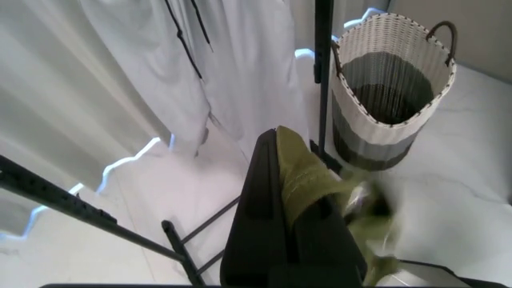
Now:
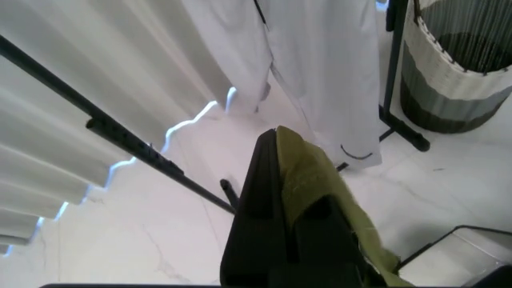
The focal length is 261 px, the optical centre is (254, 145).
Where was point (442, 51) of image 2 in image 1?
[359, 104]
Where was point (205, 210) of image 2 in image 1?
[144, 255]
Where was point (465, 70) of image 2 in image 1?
[377, 122]
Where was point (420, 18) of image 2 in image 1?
[341, 74]
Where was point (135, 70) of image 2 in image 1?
[69, 106]
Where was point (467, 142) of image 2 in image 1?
[388, 178]
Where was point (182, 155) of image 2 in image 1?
[120, 195]
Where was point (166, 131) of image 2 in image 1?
[103, 169]
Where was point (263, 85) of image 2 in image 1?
[202, 130]
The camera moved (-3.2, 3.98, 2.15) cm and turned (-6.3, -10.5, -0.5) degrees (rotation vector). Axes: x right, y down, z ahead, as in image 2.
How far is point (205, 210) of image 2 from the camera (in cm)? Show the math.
In image 1: (144, 255)
Lens distortion: small
Corrected for the turn = (144, 255) rotated by (6.3, 10.5, 0.5) degrees = (199, 217)
Disparity in y = 217 - 210 = 7 px, too small to triangulate
Depth by eye ≈ 114.0 cm
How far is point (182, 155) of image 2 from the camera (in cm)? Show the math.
In image 1: (120, 195)
Lens distortion: small
Corrected for the turn = (120, 195) rotated by (6.3, 10.5, 0.5) degrees = (177, 162)
Disparity in y = 162 - 155 = 7 px, too small to triangulate
Depth by eye ≈ 133.6 cm
